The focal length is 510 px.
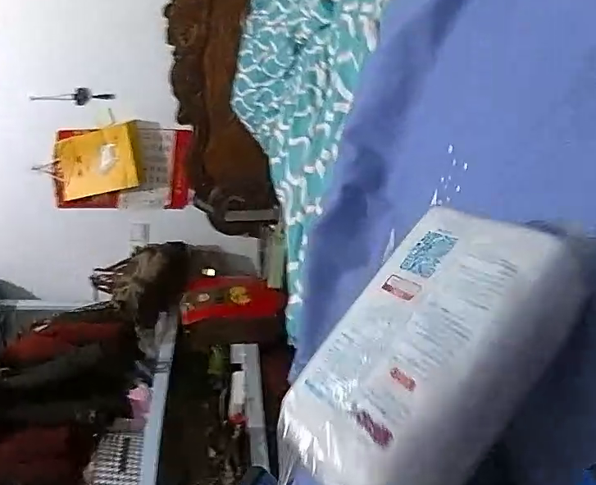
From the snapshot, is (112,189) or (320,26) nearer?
(320,26)

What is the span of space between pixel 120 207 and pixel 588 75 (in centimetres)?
238.0

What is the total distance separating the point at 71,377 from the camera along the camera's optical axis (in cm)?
176.0

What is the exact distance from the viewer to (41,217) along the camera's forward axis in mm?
2306

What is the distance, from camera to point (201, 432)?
5.931 feet

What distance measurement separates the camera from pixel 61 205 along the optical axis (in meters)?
2.292

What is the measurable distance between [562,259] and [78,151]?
2.378 metres

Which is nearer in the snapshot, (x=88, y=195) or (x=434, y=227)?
(x=434, y=227)

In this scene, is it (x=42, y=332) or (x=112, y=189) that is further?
(x=112, y=189)

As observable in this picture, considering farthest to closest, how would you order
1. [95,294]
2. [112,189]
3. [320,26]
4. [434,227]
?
[95,294] → [112,189] → [320,26] → [434,227]

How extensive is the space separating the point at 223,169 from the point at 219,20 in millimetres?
663

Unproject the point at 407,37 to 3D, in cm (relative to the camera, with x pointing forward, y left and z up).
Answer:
(33.6, -6.9, 14.9)

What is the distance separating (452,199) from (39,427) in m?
1.856

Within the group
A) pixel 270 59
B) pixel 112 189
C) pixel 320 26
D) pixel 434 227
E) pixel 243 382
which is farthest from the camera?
pixel 112 189

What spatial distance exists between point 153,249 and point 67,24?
3.774 feet

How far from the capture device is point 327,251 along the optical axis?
18.21 inches

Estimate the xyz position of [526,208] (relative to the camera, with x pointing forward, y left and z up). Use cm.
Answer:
(18.3, -8.7, 1.6)

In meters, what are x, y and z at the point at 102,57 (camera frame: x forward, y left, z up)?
(2.062, 0.907, 0.855)

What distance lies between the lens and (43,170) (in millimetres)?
2230

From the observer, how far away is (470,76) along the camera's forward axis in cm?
26.0

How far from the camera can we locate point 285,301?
2123 millimetres

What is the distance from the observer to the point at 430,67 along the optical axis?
325 millimetres

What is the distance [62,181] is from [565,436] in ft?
8.053
